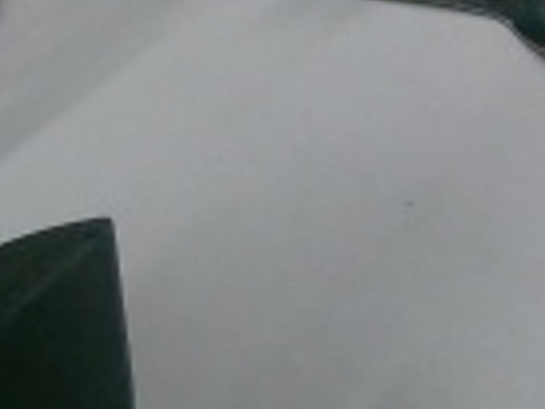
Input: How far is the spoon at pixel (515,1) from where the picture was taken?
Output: 17.7 cm
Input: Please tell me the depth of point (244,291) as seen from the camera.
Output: 14.8 cm
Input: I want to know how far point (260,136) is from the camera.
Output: 16.7 cm
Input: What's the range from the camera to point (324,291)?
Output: 14.6 cm
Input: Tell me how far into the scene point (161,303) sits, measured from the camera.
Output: 14.9 cm
